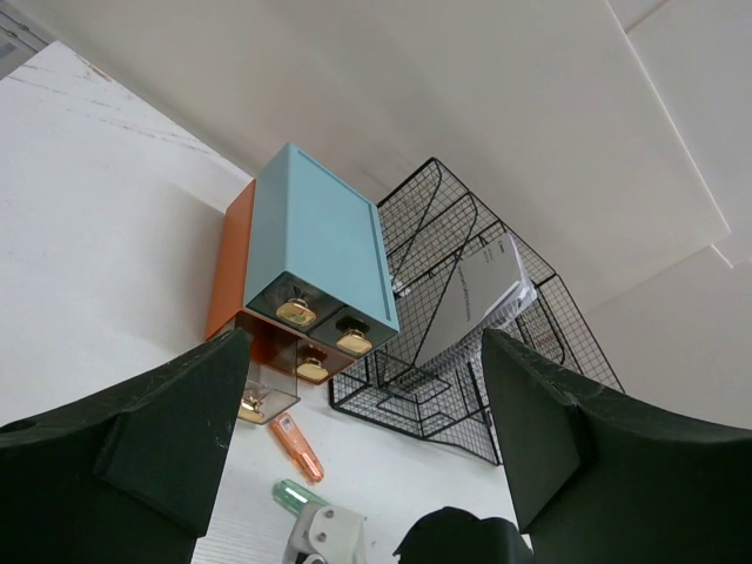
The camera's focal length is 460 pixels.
<question>If horizontal pixel positions are counted from the image's right edge, is the gold knob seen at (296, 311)'s value smaller or larger than the gripper's?</question>
<answer>larger</answer>
<question>With a left-right mirroring error, which side of the gripper would the gold knob show up on in the camera image, left or right?</question>
<answer>right</answer>
